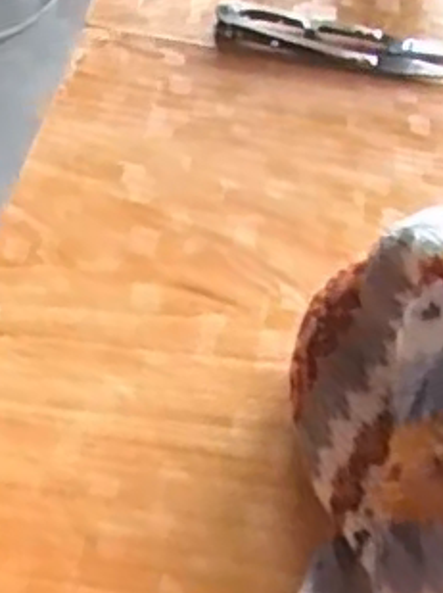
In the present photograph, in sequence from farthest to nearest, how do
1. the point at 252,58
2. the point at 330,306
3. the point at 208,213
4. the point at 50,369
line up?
the point at 252,58
the point at 208,213
the point at 50,369
the point at 330,306

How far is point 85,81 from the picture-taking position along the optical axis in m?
0.424

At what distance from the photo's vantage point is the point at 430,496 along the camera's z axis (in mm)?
241

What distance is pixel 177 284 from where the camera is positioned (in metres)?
0.374

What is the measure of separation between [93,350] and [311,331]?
76mm

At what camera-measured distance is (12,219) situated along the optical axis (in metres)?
0.384

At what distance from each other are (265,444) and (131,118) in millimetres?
145

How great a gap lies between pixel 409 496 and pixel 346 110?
0.210m

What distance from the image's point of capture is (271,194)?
396 mm

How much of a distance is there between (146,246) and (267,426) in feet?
0.264

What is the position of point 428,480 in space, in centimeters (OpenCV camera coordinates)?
(4.6, 4.0, 24.2)

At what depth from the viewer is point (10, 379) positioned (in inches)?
13.74

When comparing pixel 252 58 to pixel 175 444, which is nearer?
pixel 175 444

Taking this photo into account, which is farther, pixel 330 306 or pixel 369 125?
pixel 369 125

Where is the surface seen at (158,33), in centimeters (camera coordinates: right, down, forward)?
(-2.7, -11.2, 44.7)

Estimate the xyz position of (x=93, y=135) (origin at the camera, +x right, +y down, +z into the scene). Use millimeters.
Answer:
(-49, -62, 407)

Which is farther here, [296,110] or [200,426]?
[296,110]

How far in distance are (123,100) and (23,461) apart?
0.507 feet

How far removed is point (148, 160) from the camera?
0.403m

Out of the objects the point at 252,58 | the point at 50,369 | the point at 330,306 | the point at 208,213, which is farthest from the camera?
the point at 252,58

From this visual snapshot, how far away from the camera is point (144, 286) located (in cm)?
37.3

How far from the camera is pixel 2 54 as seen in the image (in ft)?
3.726

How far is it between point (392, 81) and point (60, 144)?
13.8cm
